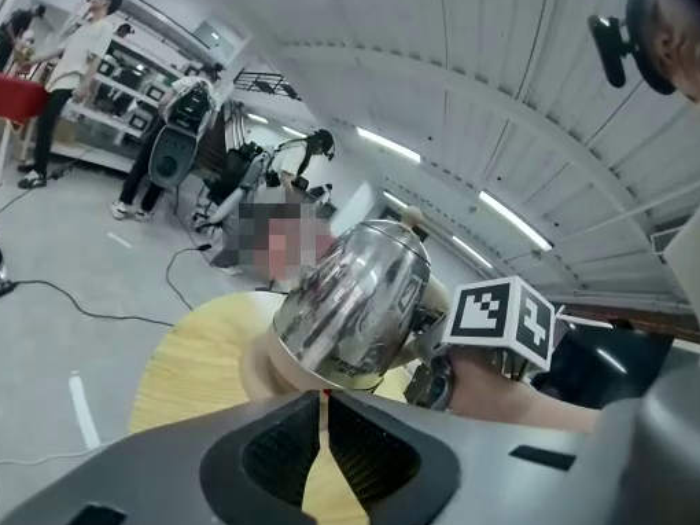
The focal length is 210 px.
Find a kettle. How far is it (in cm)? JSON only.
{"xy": [346, 323], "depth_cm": 19.0}
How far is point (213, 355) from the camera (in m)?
0.23
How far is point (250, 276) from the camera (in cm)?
204.5
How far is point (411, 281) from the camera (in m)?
0.20
